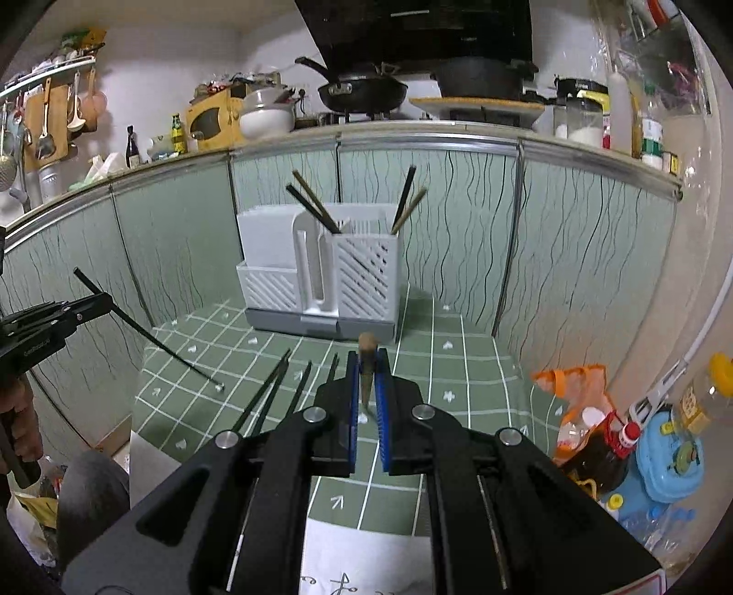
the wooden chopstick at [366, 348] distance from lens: 4.6 inches
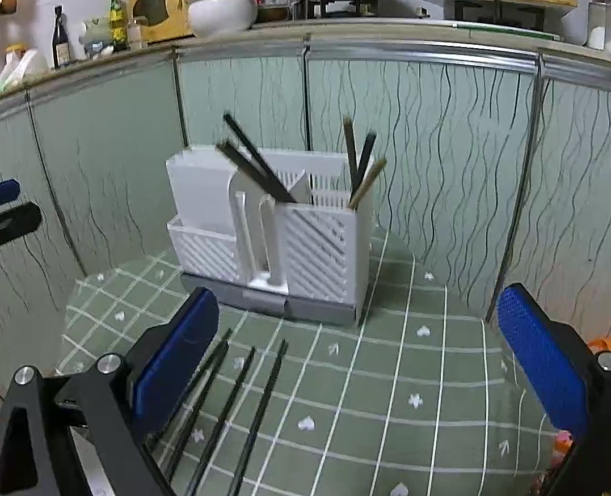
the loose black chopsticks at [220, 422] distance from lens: 12.4 inches
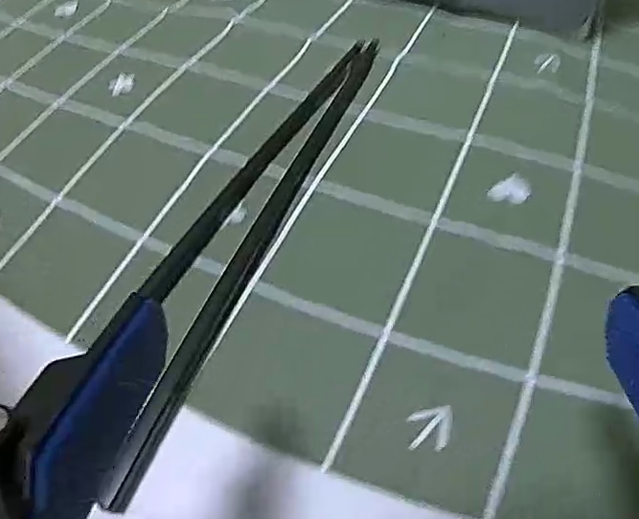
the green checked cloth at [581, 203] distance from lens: 8.5 inches
